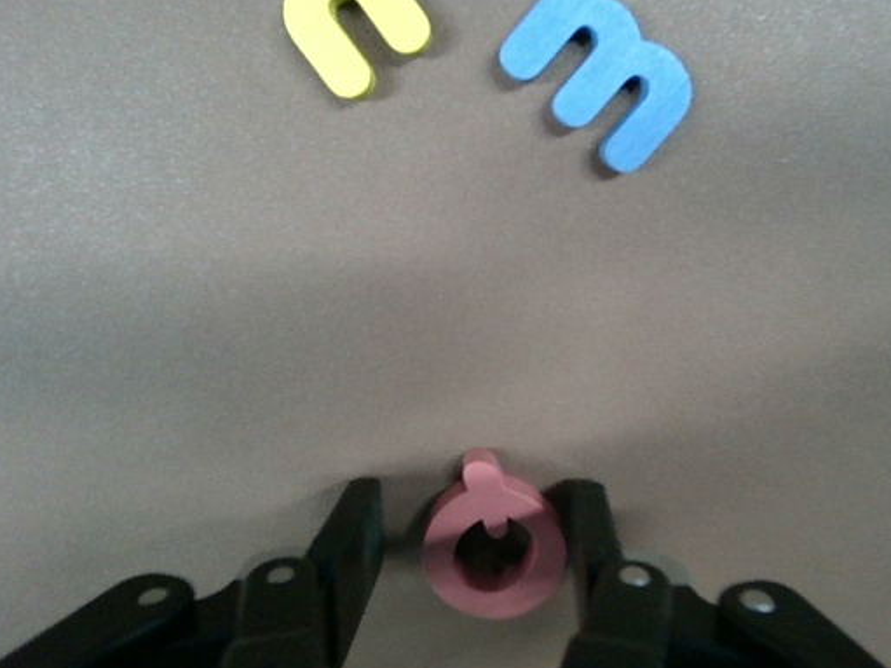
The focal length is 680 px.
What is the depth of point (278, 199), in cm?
14.0
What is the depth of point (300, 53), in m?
0.135
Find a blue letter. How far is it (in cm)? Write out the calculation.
Location: (574, 6)
Opposite edges: (557, 117), (638, 30)
Span in pixels = √((638 − 557)² + (117 − 30)²) = 119 px
Real span ≈ 2.2 cm
Depth = focal length × real span ÷ span in pixels = 680 × 2.2 ÷ 119 = 12.6 cm
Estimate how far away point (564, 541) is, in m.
0.148
